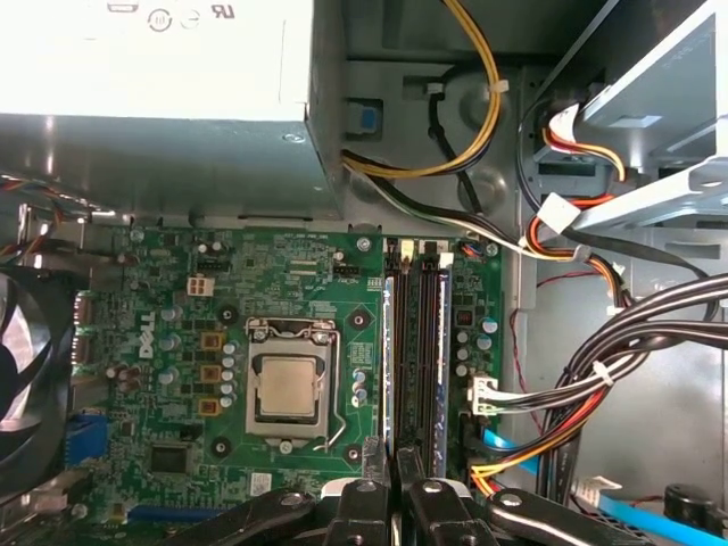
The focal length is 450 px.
Q1. depth from camera for the surface at (320, 439)
A rough figure will do. Reply in plain English.
A1. The distance from the camera to the surface at (320, 439) is 254 millimetres.

Q2. The surface at (676, 506) is how far from the camera? A rough figure will do. Reply in plain English.
A2. The surface at (676, 506) is at a depth of 235 millimetres.

Q3. Give me the depth of the processor socket at (286, 388). A rough figure will do. Reply in plain English.
A3. The distance from the camera to the processor socket at (286, 388) is 251 millimetres.

